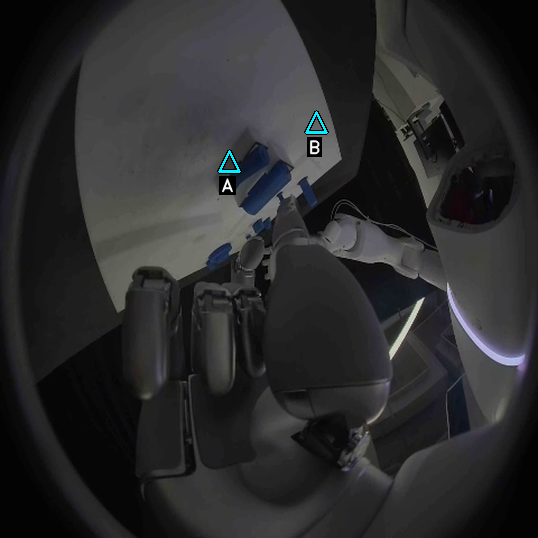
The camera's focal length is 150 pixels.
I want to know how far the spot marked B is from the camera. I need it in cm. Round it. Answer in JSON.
{"answer_cm": 14}

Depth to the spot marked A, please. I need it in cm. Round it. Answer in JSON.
{"answer_cm": 13}

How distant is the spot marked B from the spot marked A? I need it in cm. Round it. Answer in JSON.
{"answer_cm": 11}

